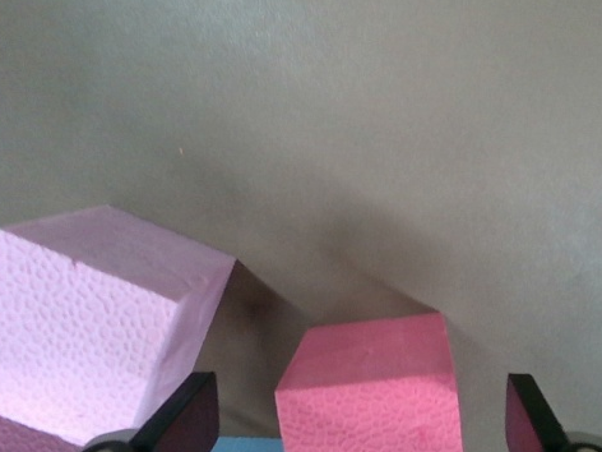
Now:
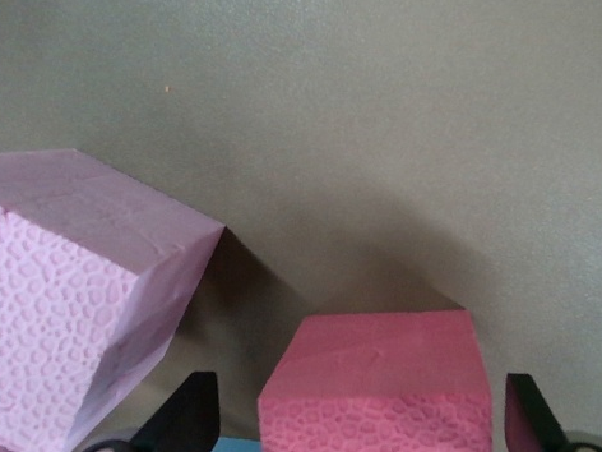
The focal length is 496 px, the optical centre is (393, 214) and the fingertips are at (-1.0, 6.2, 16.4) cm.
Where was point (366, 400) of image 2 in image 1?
[359, 386]
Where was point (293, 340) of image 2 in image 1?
[300, 346]
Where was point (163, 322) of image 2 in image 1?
[192, 340]
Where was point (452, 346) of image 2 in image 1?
[426, 341]
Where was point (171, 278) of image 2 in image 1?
[198, 304]
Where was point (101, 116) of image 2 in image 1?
[128, 177]
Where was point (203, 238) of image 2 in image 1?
[220, 269]
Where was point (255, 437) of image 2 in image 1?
[274, 431]
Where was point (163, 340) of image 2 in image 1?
[192, 355]
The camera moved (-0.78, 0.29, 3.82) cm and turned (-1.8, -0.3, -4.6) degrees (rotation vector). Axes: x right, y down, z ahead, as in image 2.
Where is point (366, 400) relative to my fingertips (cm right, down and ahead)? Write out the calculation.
In image 1: (359, 386)
Lens distortion: small
With the camera's turn undone = (359, 386) rotated by (1.8, 0.3, 4.6) degrees = (349, 366)
Disparity in y = 366 − 400 = -34 px
Pixels from centre = 366 − 214 = 152 px
Depth = (focal length × move down − pixels from centre × move ahead) / disparity = (496 × 0.29 − 152 × 3.82) / (-34) = (143.84 − 580.64) / (-34) = -436.8 / (-34) = 12.8 cm
Right of the camera = (x − centre x) × depth / focal length = (366 − 393) × 12.8 / 496 = -0.7 cm
Down from the camera = (y − centre y) × depth / focal length = (400 − 214) × 12.8 / 496 = 4.8 cm
From the fingertips = (right, down, depth) − fingertips = (-0.7, 4.8, 12.8) − (-1.0, 6.2, 16.4) = (0.3, -1.4, -3.6) cm
Between the fingers? maybe
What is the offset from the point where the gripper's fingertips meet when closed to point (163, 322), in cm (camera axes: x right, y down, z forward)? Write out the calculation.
In image 1: (192, 340)
Lens distortion: small
With the camera's turn undone = (192, 340) rotated by (1.8, 0.3, 4.6) degrees = (188, 307)
Disparity in x = 188 − 163 = 25 px
Pixels from centre = 188 − 393 = -205 px
Depth = (focal length × move right − pixels from centre × move ahead) / disparity = (496 × (-0.78) − (-205) × 3.82) / 25 = (-386.88 − (-783.1)) / 25 = 396.22 / 25 = 15.8 cm
Right of the camera = (x − centre x) × depth / focal length = (163 − 393) × 15.8 / 496 = -7.3 cm
Down from the camera = (y − centre y) × depth / focal length = (322 − 214) × 15.8 / 496 = 3.4 cm
From the fingertips = (right, down, depth) − fingertips = (-7.3, 3.4, 15.8) − (-1.0, 6.2, 16.4) = (-6.3, -2.8, -0.6) cm
Between the fingers? no
